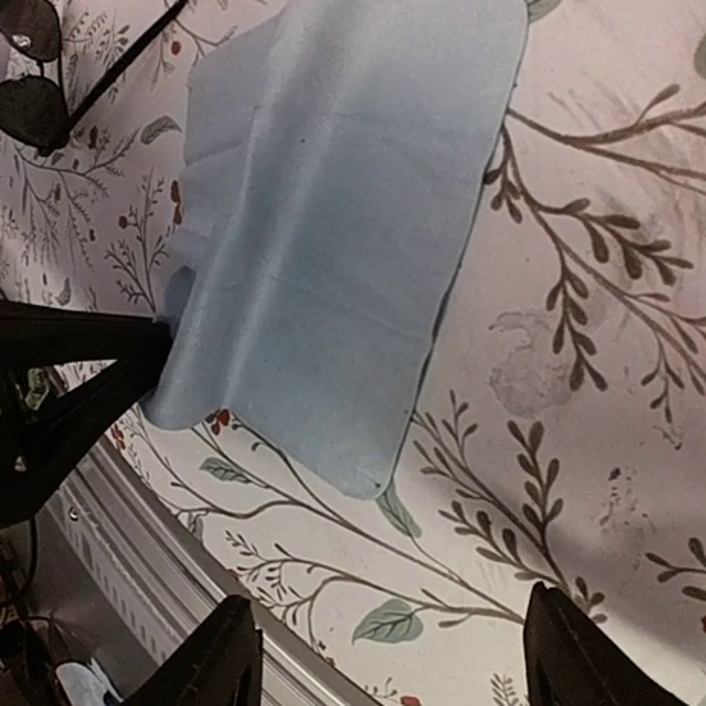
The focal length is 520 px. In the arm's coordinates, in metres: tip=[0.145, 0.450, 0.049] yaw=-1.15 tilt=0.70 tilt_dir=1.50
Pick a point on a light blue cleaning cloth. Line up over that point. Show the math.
Light blue cleaning cloth: at (343, 122)
Spot straight below the gripper: (477, 545)
Gap right in the image ~ -0.036 m
Gap up in the image ~ 0.107 m
Image right, in the arm's axes = (cos(yaw), sin(yaw)) = (cos(-1.15), sin(-1.15)) = (0.408, -0.913)
Image up, in the arm's axes = (-sin(yaw), cos(yaw)) = (0.913, 0.408)
Move = gap right * image right + gap up * image up = -0.036 * (0.408, -0.913) + 0.107 * (0.913, 0.408) = (0.083, 0.077) m
New position = tip + move = (0.145, 0.450) + (0.083, 0.077) = (0.228, 0.527) m
Distance to move = sqrt(0.083**2 + 0.077**2) = 0.113 m
Lined up before moving (within 0.02 m)? 0.113 >= 0.02, so no
